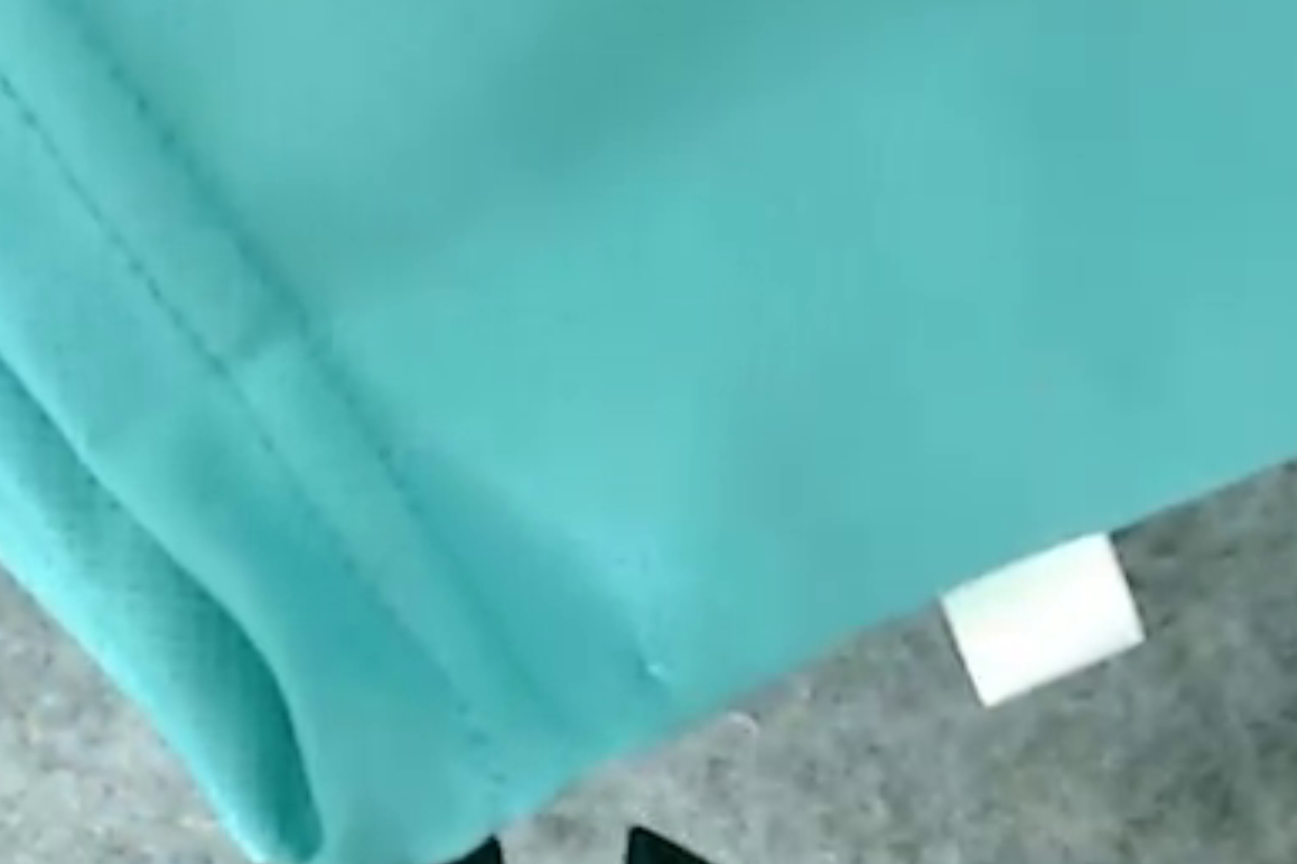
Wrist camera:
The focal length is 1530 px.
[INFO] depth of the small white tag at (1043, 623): 12.8 centimetres
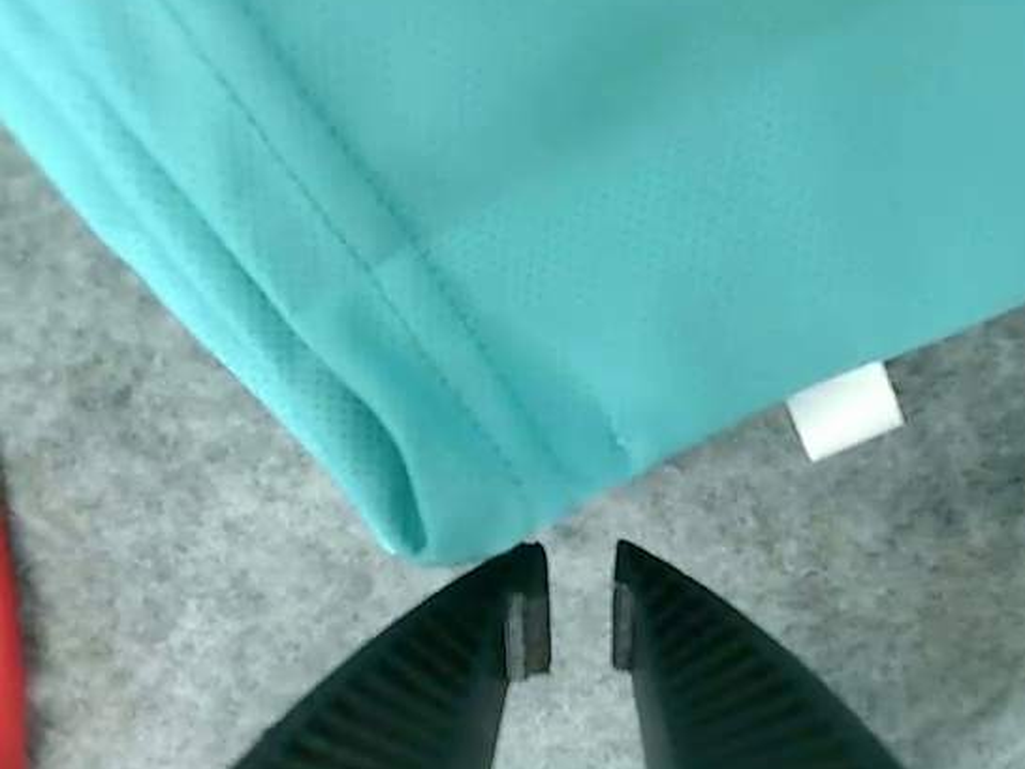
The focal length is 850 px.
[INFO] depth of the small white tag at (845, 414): 12.6 centimetres
